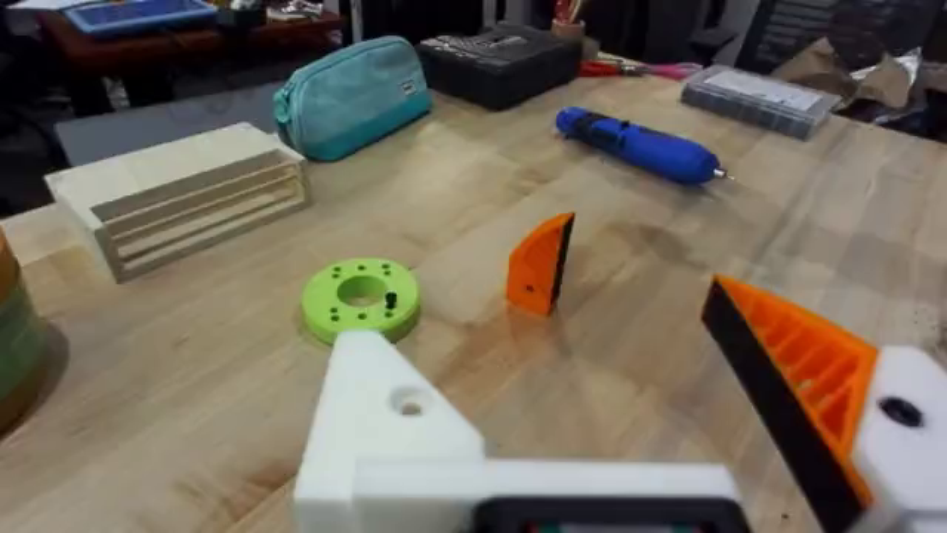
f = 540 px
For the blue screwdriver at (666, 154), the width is 4.4 cm.
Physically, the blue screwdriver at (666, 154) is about 21.5 cm in length.
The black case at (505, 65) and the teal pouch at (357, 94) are 22.3 cm apart.
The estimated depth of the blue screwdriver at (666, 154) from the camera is 60.1 cm.
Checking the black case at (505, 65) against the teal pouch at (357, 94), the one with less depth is the teal pouch.
